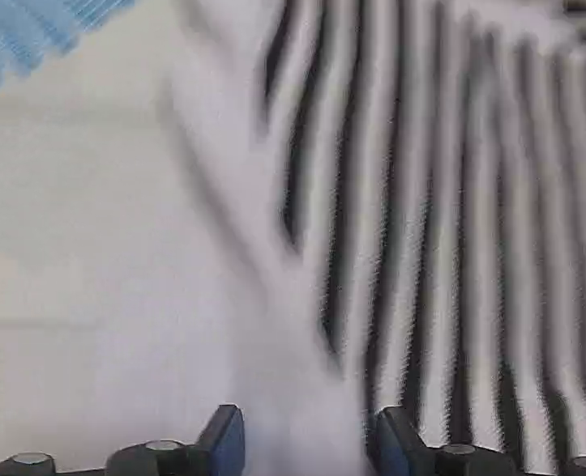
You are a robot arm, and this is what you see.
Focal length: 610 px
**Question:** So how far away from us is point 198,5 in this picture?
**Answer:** ~22.6 centimeters.

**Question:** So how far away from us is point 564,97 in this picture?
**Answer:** ~22.8 centimeters.

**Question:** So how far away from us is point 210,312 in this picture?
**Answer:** ~17.6 centimeters.

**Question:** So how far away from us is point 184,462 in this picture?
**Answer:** ~9.7 centimeters.

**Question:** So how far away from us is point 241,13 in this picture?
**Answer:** ~22.7 centimeters.

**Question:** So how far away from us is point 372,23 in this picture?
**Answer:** ~22.7 centimeters.

